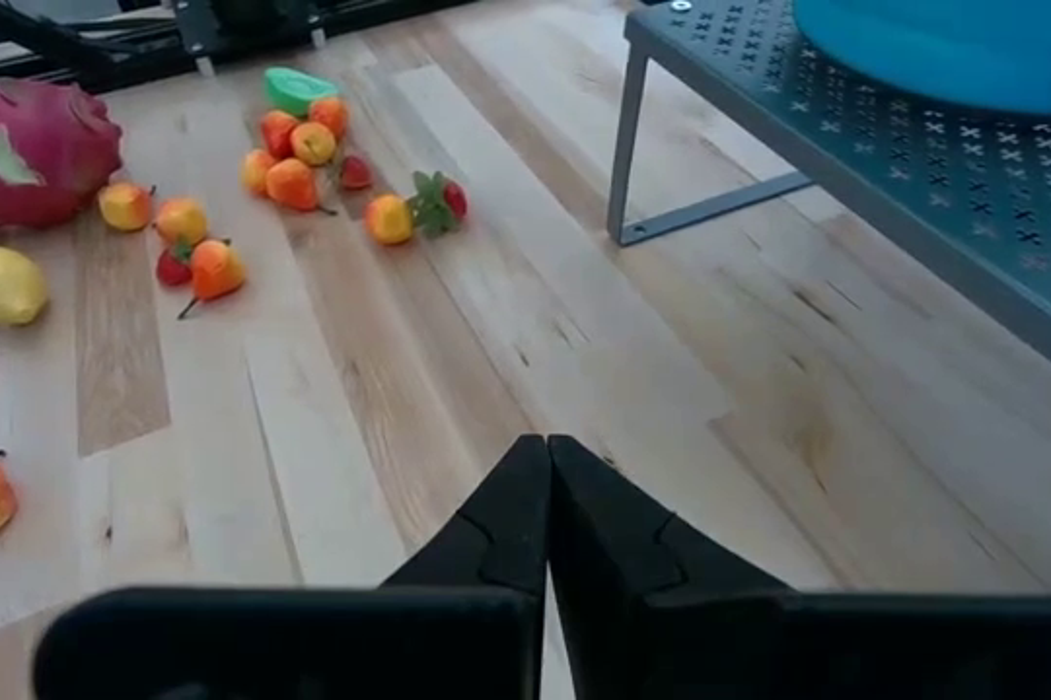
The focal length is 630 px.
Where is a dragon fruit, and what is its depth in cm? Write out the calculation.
Position in the image: (26, 135)
Edge pixels: (17, 224), (30, 83)
Apparent span = sqrt((30 - 17)^2 + (224 - 83)^2) = 142 px
True span: about 9.0 cm
Depth = focal length * true span / apparent span = 630 * 9.0 / 142 = 39.9 cm
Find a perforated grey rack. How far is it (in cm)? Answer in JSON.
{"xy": [978, 185], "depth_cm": 20.1}
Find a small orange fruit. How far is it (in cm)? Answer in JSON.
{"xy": [316, 144], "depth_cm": 45.0}
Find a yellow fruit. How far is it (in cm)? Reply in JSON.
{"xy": [0, 280], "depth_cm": 35.6}
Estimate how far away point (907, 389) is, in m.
0.31
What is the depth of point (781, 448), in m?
0.29
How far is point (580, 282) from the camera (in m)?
0.37
